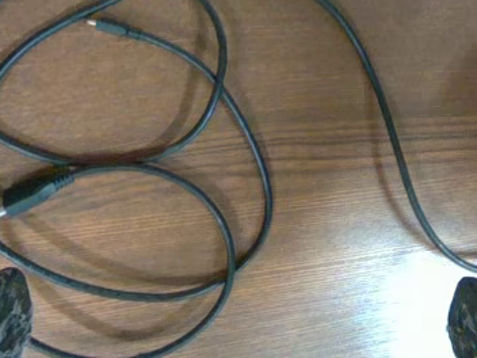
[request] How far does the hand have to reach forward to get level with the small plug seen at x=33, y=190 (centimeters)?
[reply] 16.4 cm.
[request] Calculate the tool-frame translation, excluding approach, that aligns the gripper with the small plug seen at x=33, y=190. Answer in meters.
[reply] 0.136 m to the left, 0.078 m down.
